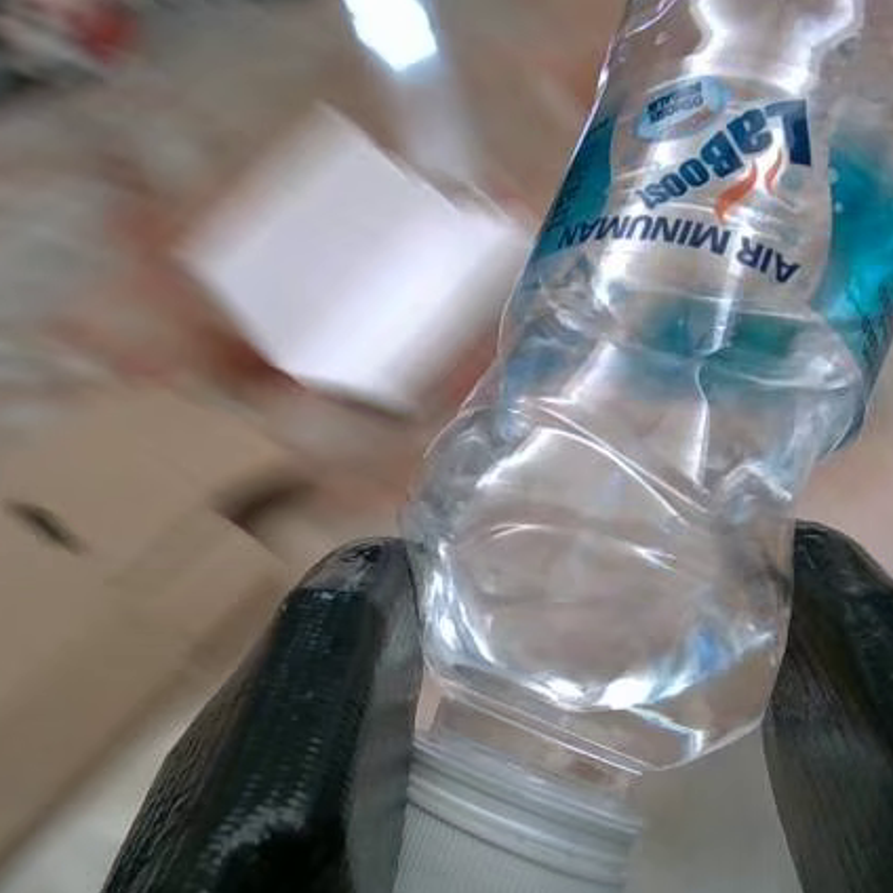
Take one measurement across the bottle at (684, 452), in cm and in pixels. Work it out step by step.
True size ≈ 4.0 cm
Edge pixels: (482, 381), (796, 492)
Apparent size = √((796 − 482)² + (492 − 381)²) = 333 px
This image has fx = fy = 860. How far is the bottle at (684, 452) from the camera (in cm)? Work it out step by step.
Depth = focal length × true size / apparent size = 860 × 4.0 / 333 = 10.3 cm
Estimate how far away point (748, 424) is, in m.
0.095
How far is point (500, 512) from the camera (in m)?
0.095
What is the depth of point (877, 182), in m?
0.102
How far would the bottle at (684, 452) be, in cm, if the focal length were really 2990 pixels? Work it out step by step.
Depth = focal length × true size / apparent size = 2990 × 4.0 / 333 = 35.9 cm
